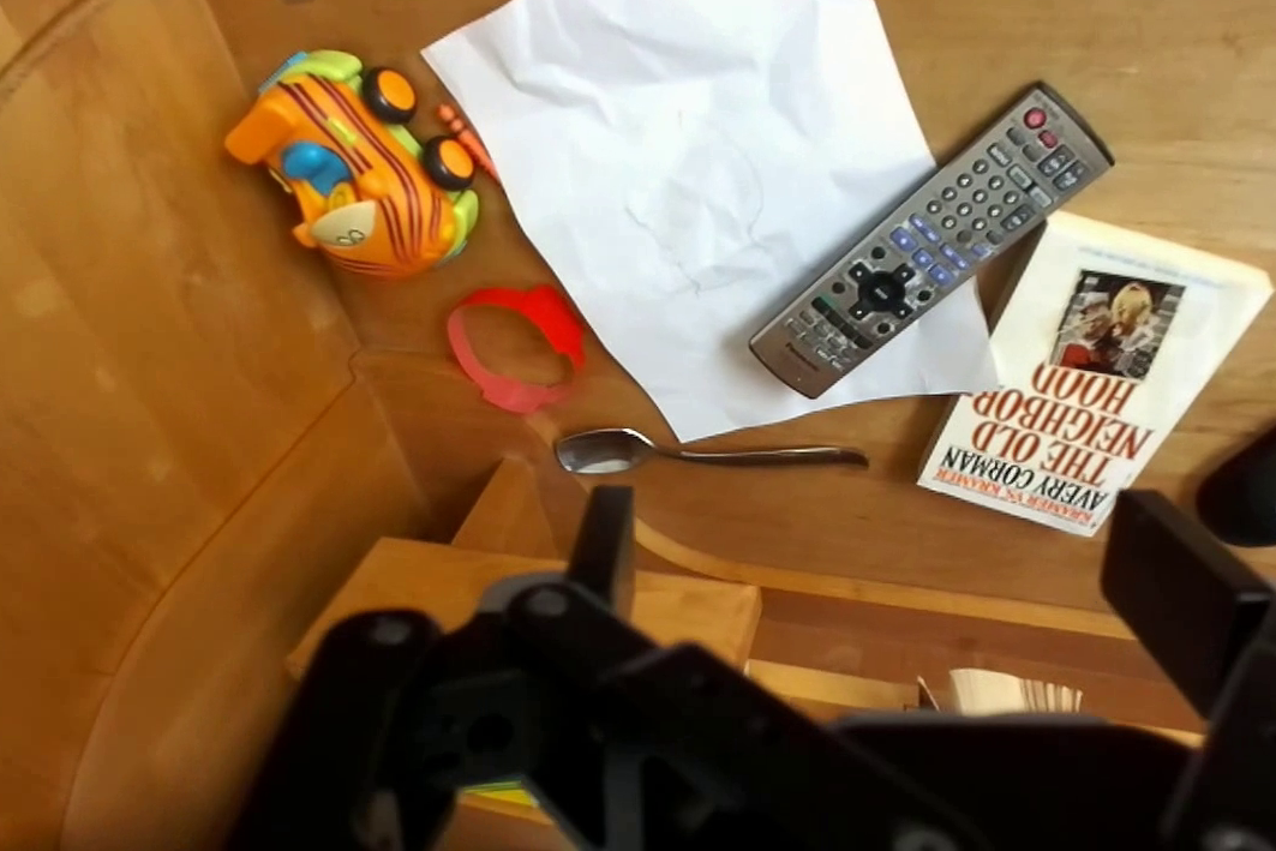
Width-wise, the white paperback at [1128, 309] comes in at 10.6 centimetres.
